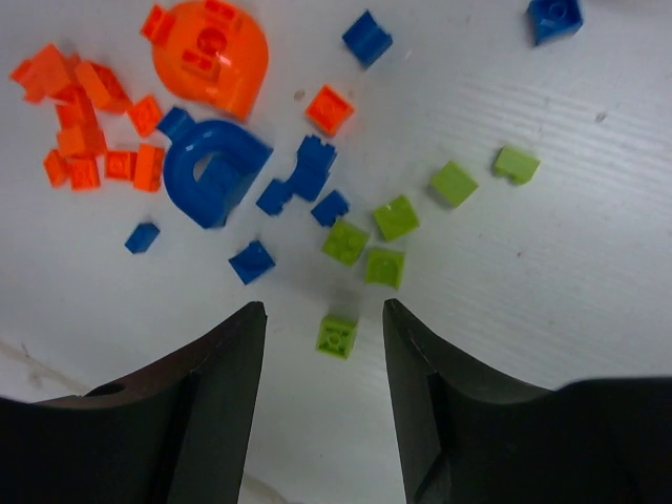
**Can you estimate how wide the blue brick seen at (x=368, y=41) actually is? Tell me briefly.**
17 millimetres wide.

**Would you mind estimating how wide the lime green lego seen at (x=395, y=217) is? Answer in a sentence.**
I'd estimate 17 millimetres.

**Judging by the image, how wide do you think the lime green brick seen at (x=385, y=263) is? Tell me briefly.**
Probably around 16 millimetres.

